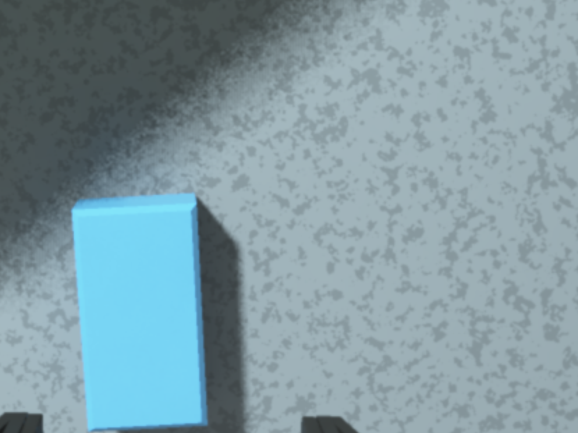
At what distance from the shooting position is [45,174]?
186 millimetres

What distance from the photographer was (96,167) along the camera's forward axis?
0.616ft

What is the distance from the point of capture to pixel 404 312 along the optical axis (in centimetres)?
20.2

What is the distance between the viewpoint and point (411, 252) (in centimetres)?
20.0

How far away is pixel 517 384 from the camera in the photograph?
0.684 ft

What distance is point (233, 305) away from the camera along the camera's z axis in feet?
0.645

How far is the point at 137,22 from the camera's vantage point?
0.603 ft

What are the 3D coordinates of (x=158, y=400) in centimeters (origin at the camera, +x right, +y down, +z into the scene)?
(-2.7, 3.8, 18.1)

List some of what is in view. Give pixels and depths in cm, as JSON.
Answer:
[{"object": "block", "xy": [141, 311], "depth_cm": 17.7}]

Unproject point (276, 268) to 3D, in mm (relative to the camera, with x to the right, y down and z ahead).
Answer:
(-3, 11, 197)

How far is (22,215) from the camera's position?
18.7cm
